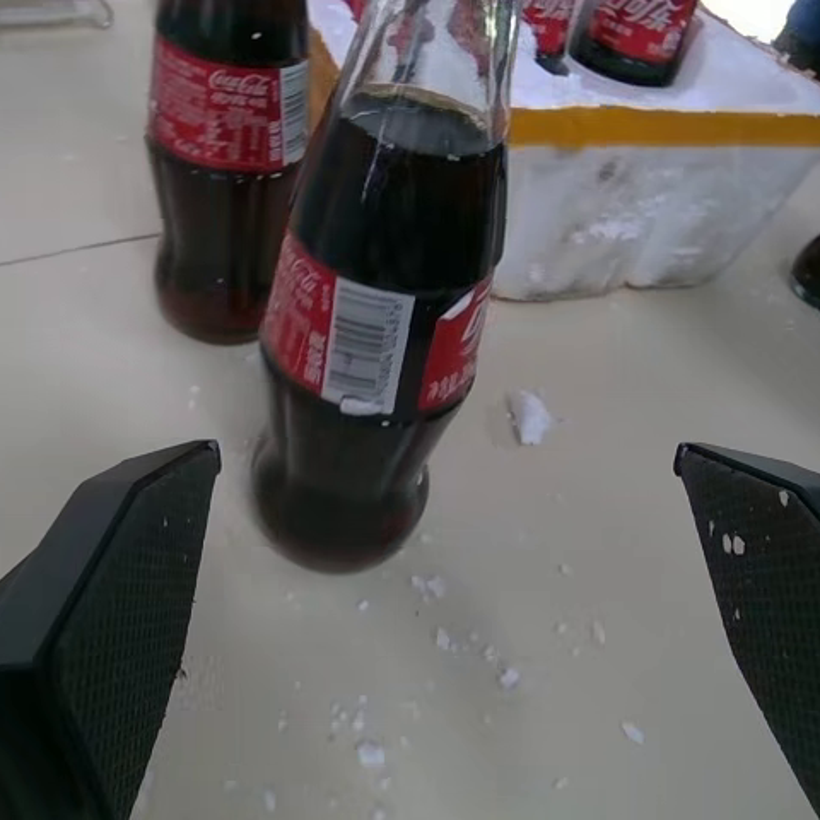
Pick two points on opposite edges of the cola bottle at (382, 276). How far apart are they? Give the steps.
True size: about 4.7 cm
Opposite edges: (280, 254), (485, 300)
Size in pixels = sqrt((485 - 280)^2 + (300 - 254)^2) = 210 px
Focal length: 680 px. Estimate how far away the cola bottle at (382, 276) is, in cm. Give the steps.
Distance from the camera = focal length * true size / size in pixels = 680 * 4.7 / 210 = 15.2 cm
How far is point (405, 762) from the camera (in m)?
0.18
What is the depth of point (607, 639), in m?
0.21
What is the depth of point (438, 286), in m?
0.14
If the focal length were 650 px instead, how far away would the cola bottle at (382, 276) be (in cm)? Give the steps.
Distance from the camera = focal length * true size / size in pixels = 650 * 4.7 / 210 = 14.5 cm
